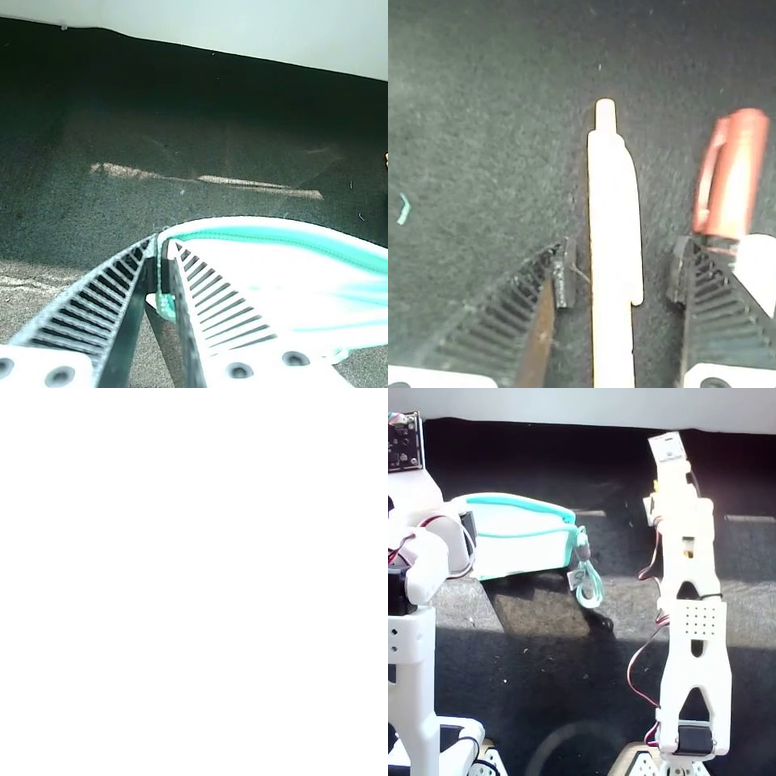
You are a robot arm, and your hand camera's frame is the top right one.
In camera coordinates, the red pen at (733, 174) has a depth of 13.0 cm.
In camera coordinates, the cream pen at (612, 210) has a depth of 13.2 cm.
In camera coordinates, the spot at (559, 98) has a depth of 14.3 cm.
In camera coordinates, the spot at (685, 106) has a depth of 14.6 cm.
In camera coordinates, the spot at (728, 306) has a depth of 9.8 cm.
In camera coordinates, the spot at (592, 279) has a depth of 12.6 cm.
